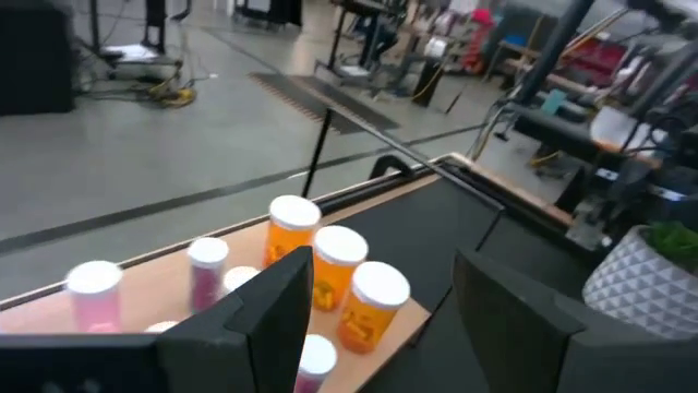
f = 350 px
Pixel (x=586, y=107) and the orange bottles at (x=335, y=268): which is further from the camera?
pixel (x=586, y=107)
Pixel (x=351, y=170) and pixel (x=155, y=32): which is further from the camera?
pixel (x=155, y=32)
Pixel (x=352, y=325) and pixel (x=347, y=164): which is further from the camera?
pixel (x=347, y=164)
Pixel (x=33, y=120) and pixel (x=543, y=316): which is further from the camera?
pixel (x=33, y=120)
